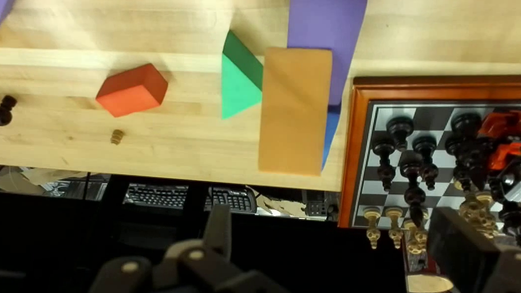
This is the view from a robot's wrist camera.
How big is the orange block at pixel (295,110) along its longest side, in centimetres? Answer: 7
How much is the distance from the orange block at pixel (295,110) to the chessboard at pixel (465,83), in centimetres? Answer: 26
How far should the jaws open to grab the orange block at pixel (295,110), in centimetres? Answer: 4
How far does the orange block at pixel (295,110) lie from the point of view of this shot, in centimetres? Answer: 21
